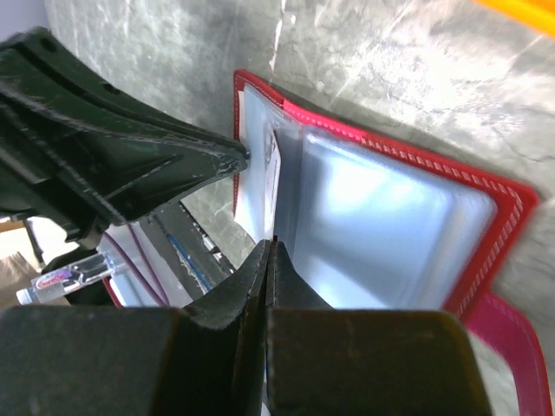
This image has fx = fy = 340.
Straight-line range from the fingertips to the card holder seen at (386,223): 5.0 cm.
